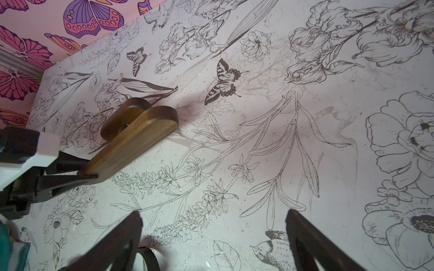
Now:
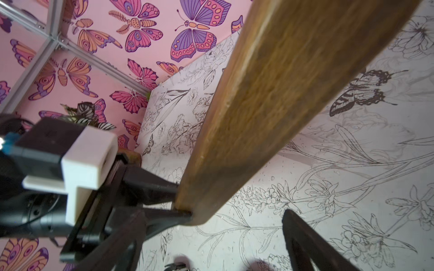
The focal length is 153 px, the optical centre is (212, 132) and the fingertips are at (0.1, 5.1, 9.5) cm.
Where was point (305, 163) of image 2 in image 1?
[186, 145]
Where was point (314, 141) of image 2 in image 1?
[193, 126]
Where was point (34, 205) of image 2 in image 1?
out of view
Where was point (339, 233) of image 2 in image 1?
[201, 197]
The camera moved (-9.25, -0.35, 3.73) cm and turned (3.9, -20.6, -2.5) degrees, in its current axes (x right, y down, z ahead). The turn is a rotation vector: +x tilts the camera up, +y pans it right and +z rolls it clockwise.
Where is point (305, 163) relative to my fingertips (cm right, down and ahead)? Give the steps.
Match in image 1: (186, 145)
Lens distortion: small
Corrected for the turn = (186, 145) rotated by (-3.9, 20.6, 2.5) degrees = (241, 156)
Shift in x = 241 - 305 = -64 px
Pixels from centre = 241 - 212 = 29 px
Depth = (focal length * move right - pixels from centre * move ahead) / shift = (153 * (-9.25) - 29 * 3.73) / (-64) = (-1415.25 - 108.17) / (-64) = -1523.42 / (-64) = 23.8 cm
Right of the camera ~ 14.4 cm
Down from the camera ~ 4.5 cm
Offset = (right, down, depth) - fingertips = (14.4, 4.5, 23.8) - (0.1, 5.1, 9.5) = (14.3, -0.6, 14.3) cm
If I closed now, would that point be between the fingertips? no
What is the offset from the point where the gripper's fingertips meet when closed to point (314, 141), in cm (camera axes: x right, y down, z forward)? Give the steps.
Match in image 1: (193, 126)
Lens distortion: small
Corrected for the turn = (193, 126) rotated by (-3.9, 20.6, 2.5) degrees = (249, 137)
Shift in x = 249 - 314 = -65 px
Pixels from centre = 249 - 212 = 37 px
Depth = (focal length * move right - pixels from centre * move ahead) / shift = (153 * (-9.25) - 37 * 3.73) / (-65) = (-1415.25 - 138.01) / (-65) = -1553.26 / (-65) = 23.9 cm
Right of the camera ~ 16.0 cm
Down from the camera ~ 1.2 cm
Offset = (right, down, depth) - fingertips = (16.0, 1.2, 23.9) - (0.1, 5.1, 9.5) = (15.9, -3.9, 14.4) cm
If I closed now, would that point be between the fingertips? no
